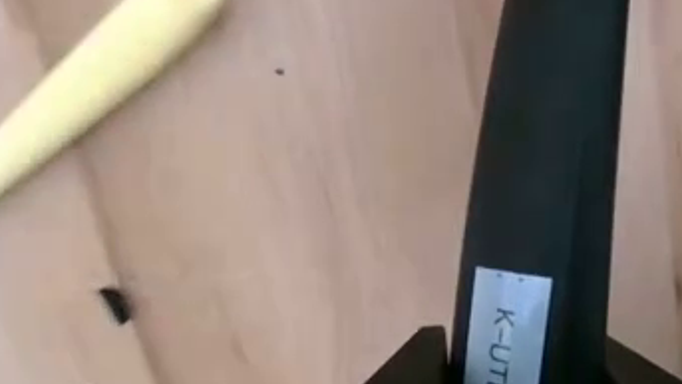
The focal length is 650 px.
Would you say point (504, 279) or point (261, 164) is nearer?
point (504, 279)

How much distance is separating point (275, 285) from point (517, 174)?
0.481 feet

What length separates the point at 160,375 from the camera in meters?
0.230

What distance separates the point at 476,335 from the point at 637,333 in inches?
6.27

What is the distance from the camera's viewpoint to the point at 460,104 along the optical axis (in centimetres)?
20.4

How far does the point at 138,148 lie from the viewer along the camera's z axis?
8.50 inches

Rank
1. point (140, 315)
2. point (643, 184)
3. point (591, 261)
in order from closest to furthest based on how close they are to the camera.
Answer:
point (591, 261), point (643, 184), point (140, 315)

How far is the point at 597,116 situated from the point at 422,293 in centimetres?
14.1

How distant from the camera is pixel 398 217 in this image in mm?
212

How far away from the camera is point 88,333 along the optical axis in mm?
229

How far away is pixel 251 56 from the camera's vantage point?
0.207 m

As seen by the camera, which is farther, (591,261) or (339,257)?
(339,257)

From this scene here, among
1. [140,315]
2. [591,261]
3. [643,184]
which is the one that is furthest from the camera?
[140,315]

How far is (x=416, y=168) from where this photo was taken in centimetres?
20.9

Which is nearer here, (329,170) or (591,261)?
(591,261)

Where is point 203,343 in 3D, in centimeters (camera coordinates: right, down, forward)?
(-4.6, 5.2, 22.6)

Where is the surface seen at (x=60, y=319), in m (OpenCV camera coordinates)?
(-0.091, 0.043, 0.229)

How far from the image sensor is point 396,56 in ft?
0.667

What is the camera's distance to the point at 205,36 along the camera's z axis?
20.8 centimetres

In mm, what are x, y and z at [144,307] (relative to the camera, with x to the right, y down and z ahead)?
(-64, 39, 226)

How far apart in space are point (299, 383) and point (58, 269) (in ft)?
0.283

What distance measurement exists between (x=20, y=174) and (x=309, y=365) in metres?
0.107
